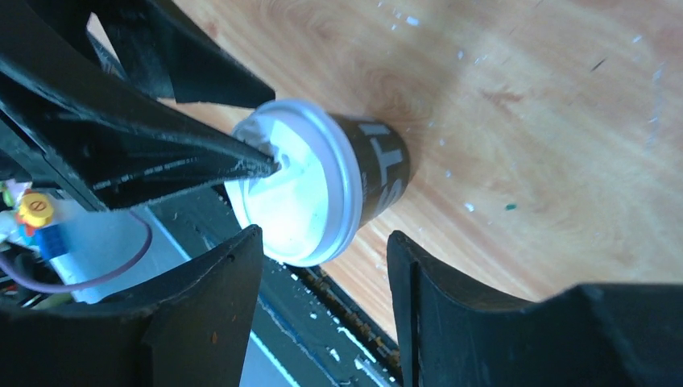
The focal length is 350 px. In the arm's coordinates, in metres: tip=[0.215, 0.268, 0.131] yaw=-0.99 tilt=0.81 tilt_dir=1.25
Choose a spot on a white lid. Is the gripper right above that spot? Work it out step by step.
White lid: pixel (302, 203)
Going straight down, the gripper lands at: (349, 219)
Gap right in the image ≈ -0.024 m
Gap up in the image ≈ 0.006 m
Image right, in the arm's axes = (cos(yaw), sin(yaw)) = (cos(-0.99), sin(-0.99)) = (0.549, -0.836)
Image up, in the arm's axes = (-sin(yaw), cos(yaw)) = (0.836, 0.549)
Move = gap right × image right + gap up × image up = -0.024 × (0.549, -0.836) + 0.006 × (0.836, 0.549) = (-0.008, 0.023) m
Target = tip + move = (0.215, 0.268) + (-0.008, 0.023) = (0.207, 0.291) m
Length of the move = √((-0.008)² + 0.023²) = 0.024 m
Lined up (within 0.02 m)? 0.024 ≥ 0.02, so no
